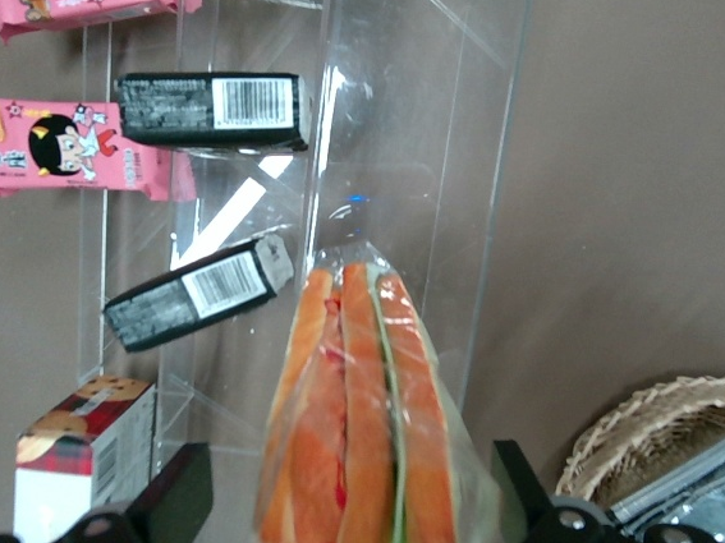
Measured in 3D, the distance from the point at x=218, y=196 to the point at x=361, y=454 is 10.4in.
Measured from the camera, the closer of the point at x=361, y=454 and the point at x=464, y=64 is the point at x=361, y=454.
The distance between the lens and the point at x=619, y=542 is 3.7in.
The depth of the point at x=298, y=175 is 13.7in.
In the real scene, the point at x=298, y=175 and the point at x=642, y=44 are separated by 9.9in, point to point.
